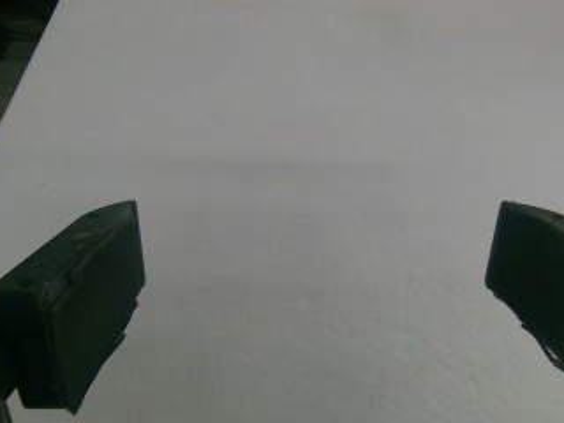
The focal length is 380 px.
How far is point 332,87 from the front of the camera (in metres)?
0.206

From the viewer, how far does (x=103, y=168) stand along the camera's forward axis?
0.532ft

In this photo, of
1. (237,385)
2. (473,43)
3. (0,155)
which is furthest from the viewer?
(473,43)

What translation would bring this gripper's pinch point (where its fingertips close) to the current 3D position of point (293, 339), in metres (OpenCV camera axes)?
(-0.004, 0.037, 0.017)

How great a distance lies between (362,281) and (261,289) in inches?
1.50

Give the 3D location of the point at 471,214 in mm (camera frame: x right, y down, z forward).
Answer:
(82, 1, 167)

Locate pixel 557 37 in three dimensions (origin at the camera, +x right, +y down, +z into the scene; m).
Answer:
(0.186, -0.118, 0.260)

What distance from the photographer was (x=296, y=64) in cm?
21.4

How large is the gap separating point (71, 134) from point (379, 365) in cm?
16.1

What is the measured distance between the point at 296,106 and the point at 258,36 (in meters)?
0.063

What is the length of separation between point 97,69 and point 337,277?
0.163 meters

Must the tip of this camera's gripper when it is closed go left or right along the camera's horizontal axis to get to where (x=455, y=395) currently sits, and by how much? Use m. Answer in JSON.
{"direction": "right", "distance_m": 0.048}

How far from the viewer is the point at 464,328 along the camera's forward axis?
0.138 metres

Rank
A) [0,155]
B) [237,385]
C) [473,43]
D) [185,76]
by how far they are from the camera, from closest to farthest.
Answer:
[237,385] → [0,155] → [185,76] → [473,43]

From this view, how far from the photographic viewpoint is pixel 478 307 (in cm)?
14.3

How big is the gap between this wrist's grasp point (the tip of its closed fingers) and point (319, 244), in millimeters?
40

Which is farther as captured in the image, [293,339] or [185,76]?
[185,76]

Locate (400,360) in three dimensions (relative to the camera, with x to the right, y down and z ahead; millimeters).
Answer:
(40, 50, 129)

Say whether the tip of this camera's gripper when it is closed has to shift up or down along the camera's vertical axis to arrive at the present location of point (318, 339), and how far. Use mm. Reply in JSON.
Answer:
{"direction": "down", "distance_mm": 37}

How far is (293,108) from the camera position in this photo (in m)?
0.194

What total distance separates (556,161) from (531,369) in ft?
0.366

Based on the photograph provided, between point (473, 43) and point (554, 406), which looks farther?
point (473, 43)

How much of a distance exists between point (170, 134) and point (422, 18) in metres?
0.190

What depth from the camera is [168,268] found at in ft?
0.458

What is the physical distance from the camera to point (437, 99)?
209 millimetres

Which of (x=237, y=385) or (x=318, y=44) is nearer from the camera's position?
(x=237, y=385)

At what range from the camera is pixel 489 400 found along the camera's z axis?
4.92 inches
